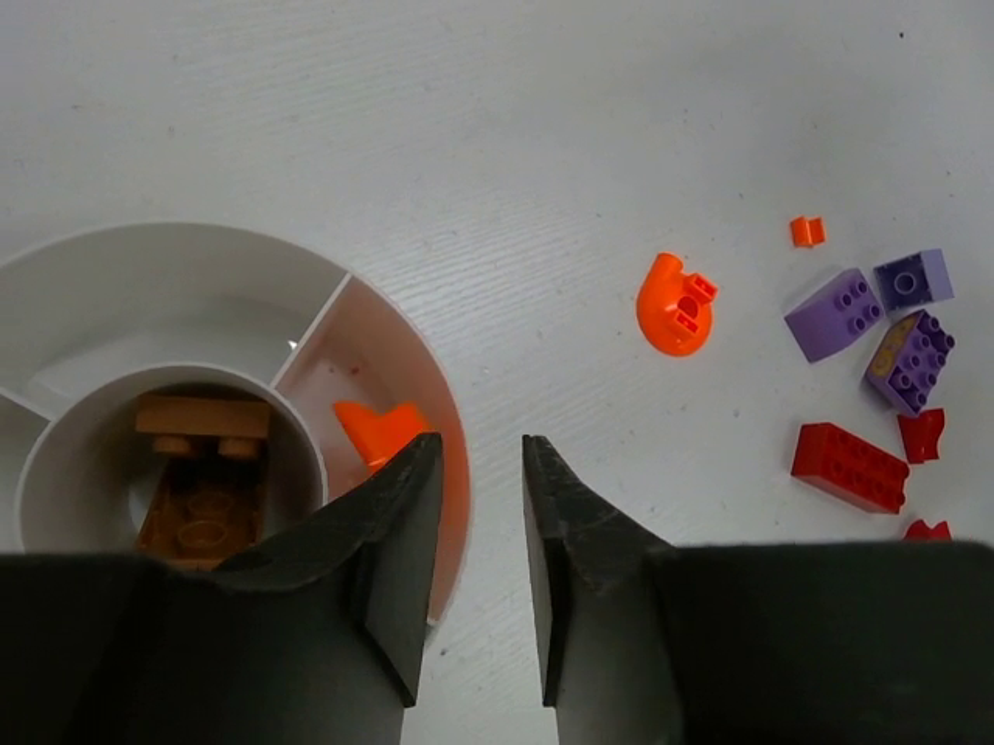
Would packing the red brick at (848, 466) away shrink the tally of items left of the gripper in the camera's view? no
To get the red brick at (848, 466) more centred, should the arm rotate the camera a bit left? no
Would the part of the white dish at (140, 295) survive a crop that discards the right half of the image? yes
